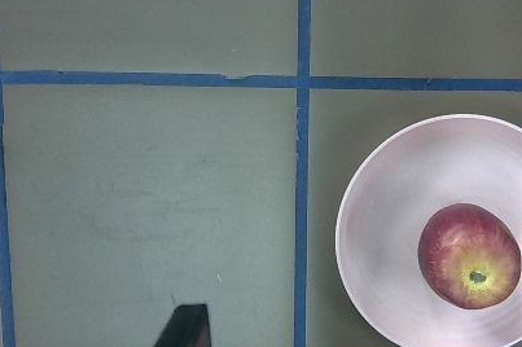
### Imagine arms parked at each side of the frame. Which arm, left or right, would need to stretch less to reach the apple?
(A) left
(B) right
(B) right

### If I poke the apple on its left side, will it slide toward the centre of the photo?
(A) yes
(B) no
(B) no

